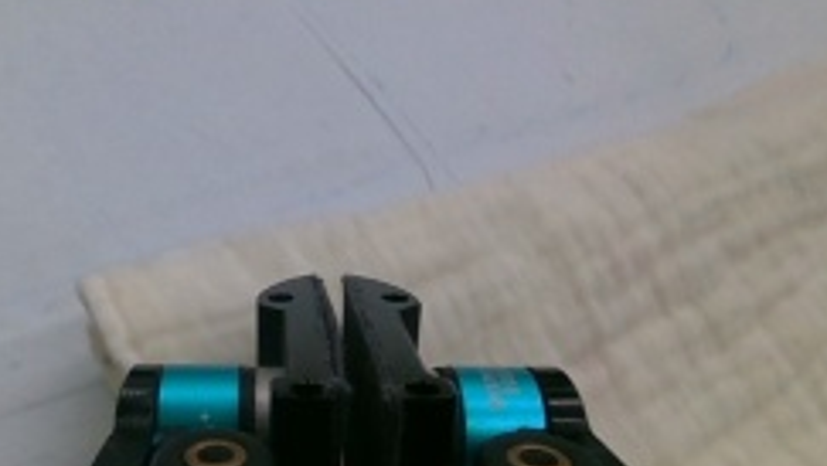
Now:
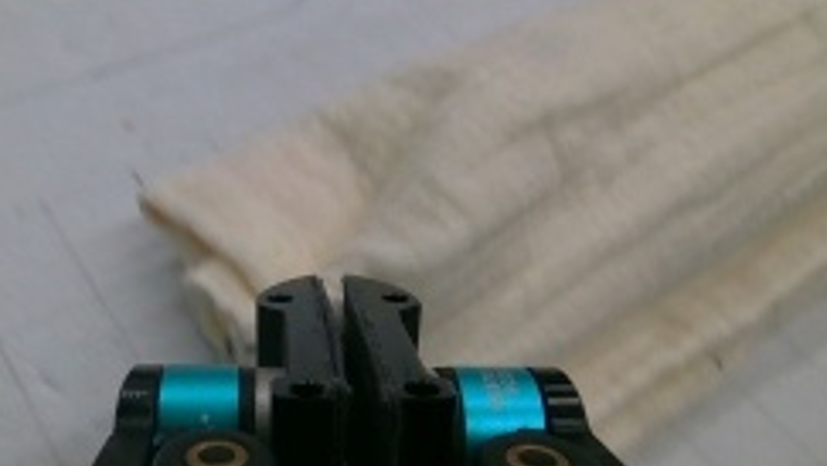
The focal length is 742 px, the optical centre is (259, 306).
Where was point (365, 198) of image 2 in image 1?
out of view
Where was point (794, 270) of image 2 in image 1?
out of view
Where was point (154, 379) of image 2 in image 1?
on the gripper
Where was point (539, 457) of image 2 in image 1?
on the gripper
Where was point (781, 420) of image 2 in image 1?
out of view
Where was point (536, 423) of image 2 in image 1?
on the gripper
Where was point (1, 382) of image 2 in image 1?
out of view
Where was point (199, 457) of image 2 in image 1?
on the gripper
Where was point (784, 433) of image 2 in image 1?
out of view
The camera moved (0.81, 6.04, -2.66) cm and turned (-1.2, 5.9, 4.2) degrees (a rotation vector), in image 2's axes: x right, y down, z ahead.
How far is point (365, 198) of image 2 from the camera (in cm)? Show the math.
In image 1: out of view, so can't triangulate
Estimated depth ≈ 12.3 cm
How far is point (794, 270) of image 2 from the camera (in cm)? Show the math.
In image 1: out of view, so can't triangulate
Estimated depth ≈ 15.7 cm
